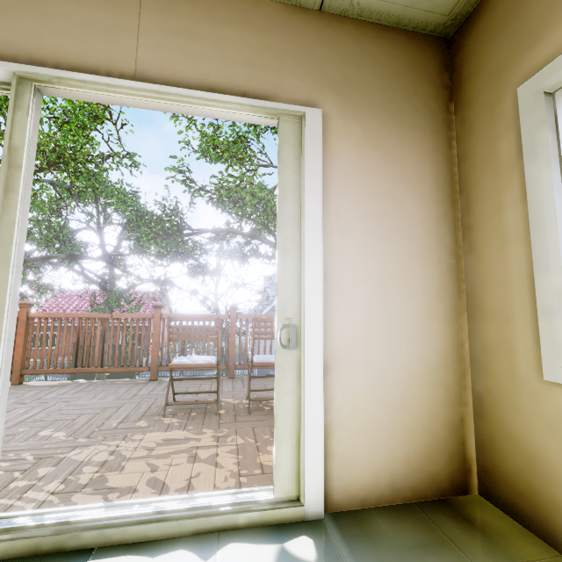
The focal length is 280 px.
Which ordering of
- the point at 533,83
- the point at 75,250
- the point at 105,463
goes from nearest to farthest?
the point at 533,83
the point at 105,463
the point at 75,250

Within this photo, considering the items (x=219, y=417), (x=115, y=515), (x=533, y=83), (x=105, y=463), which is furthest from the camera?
(x=219, y=417)

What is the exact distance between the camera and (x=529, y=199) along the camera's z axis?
1320 millimetres

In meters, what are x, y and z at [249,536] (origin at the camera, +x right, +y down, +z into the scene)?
(-0.14, 1.13, 1.24)

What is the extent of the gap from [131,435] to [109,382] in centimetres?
205

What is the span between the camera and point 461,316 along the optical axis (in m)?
1.65

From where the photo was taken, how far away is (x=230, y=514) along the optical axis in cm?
129

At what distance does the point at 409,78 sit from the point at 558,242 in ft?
4.27

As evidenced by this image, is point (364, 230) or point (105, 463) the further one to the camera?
point (105, 463)

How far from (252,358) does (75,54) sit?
2.52 meters

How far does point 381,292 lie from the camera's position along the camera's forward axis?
62.0 inches

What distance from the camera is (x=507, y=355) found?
1.41m

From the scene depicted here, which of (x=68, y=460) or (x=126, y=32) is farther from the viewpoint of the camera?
(x=68, y=460)

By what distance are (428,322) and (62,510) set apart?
80.9 inches

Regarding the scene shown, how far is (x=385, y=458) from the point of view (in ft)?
4.84

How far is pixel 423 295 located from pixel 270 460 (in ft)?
4.78

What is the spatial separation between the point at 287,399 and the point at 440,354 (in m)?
0.91

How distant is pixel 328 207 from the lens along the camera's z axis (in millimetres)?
1571

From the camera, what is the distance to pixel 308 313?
1.45 m

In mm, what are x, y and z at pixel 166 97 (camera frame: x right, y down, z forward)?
(-595, -951, 1460)

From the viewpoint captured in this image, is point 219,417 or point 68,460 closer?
point 68,460

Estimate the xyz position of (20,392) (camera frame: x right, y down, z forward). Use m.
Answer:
(-3.13, 1.34, 3.38)

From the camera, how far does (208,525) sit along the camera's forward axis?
49.6 inches
